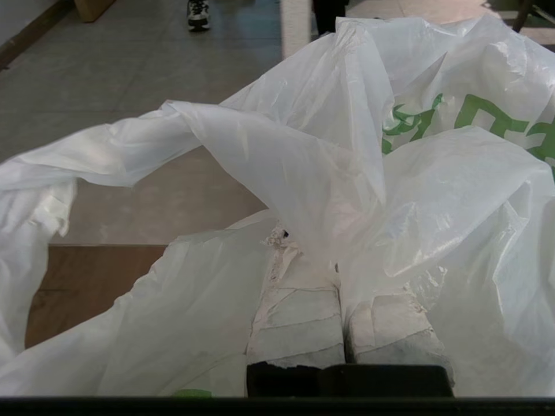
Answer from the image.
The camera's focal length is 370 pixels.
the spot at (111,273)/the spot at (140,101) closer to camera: the spot at (111,273)
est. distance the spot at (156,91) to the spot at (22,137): 0.48 meters
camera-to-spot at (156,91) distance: 1.48 meters
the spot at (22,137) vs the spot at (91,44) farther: the spot at (91,44)
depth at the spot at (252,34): 1.81 meters
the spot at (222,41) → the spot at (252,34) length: 0.16 meters
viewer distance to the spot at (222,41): 1.77 meters
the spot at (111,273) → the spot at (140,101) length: 0.78 meters
